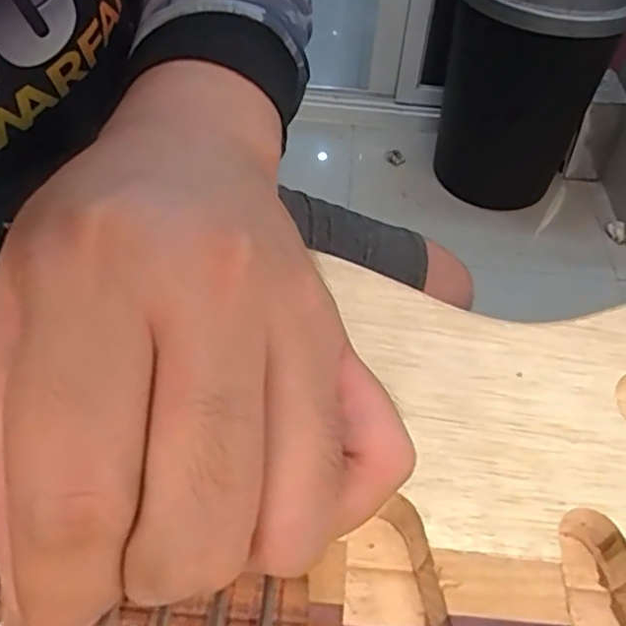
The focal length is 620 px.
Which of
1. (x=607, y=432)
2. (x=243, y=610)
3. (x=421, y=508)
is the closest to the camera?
(x=243, y=610)

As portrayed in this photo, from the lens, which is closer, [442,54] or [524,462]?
[524,462]

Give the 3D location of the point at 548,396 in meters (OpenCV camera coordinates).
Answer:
(0.081, 0.028, 0.211)

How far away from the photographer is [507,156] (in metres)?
1.376

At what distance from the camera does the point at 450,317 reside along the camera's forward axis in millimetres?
227

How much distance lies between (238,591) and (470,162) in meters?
1.419

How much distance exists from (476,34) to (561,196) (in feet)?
1.780

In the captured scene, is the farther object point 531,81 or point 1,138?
point 531,81

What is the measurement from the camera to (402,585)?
191 mm

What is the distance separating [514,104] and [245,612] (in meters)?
1.314

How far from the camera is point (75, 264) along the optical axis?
11.5 centimetres

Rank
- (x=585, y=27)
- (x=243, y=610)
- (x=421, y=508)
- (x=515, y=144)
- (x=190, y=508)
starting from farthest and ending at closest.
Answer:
(x=515, y=144) > (x=585, y=27) > (x=421, y=508) > (x=243, y=610) > (x=190, y=508)

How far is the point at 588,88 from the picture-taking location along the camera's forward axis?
114.5 cm

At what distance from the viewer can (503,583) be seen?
0.572 feet

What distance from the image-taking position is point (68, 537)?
0.362ft

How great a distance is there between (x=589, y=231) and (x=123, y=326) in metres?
1.586

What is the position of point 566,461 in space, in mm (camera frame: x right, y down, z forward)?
(80, 46, 197)

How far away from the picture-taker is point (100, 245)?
0.379ft

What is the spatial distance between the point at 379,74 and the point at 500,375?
60.79 inches

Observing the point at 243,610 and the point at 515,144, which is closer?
the point at 243,610

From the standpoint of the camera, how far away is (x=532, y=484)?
0.191 m

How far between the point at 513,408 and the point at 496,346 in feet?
0.080

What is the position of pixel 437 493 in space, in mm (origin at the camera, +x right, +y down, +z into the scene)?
(37, 52, 187)
